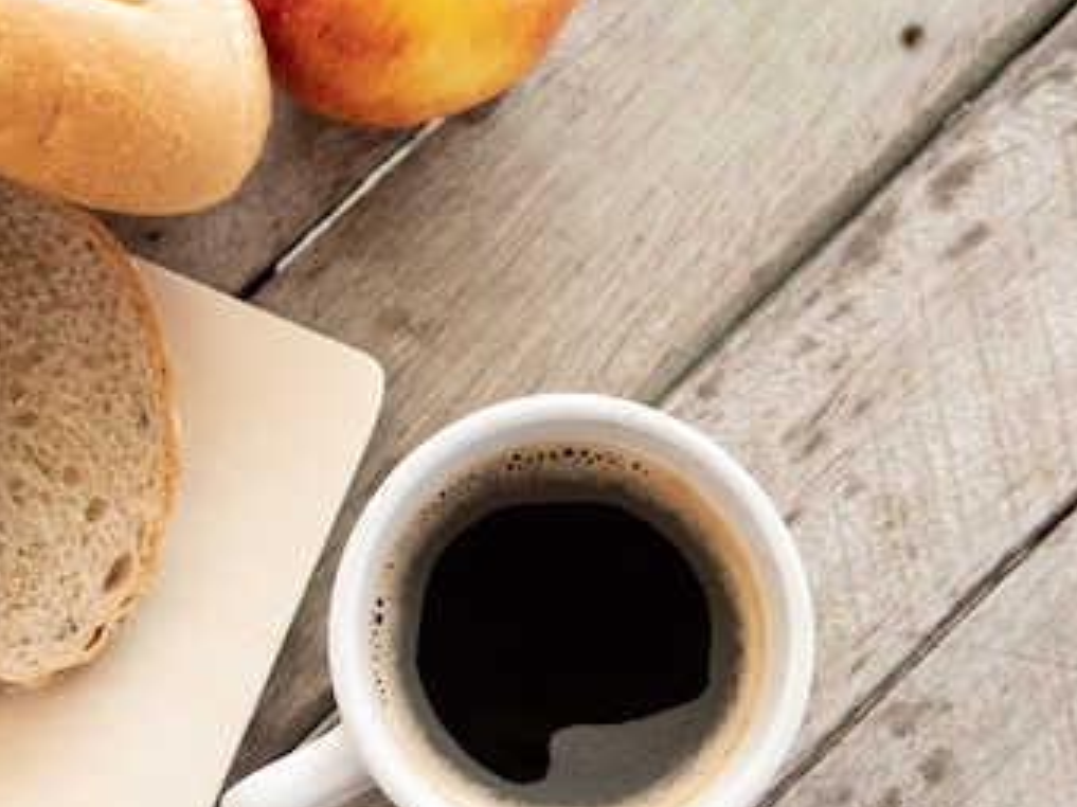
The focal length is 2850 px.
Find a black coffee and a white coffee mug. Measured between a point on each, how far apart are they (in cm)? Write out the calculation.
Black coffee: at (570, 633), depth ≈ 54.6 cm
White coffee mug: at (586, 751), depth ≈ 53.9 cm
Offset across the image ≈ 2.2 cm
Depth offset = 54.6 − 53.9 = 0.7 cm
Total distance = √(offset across the image² + depth offset²) = √(2.2² + 0.7²) = 2.3 cm
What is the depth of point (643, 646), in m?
0.545
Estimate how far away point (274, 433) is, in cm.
58.2
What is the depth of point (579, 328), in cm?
59.2
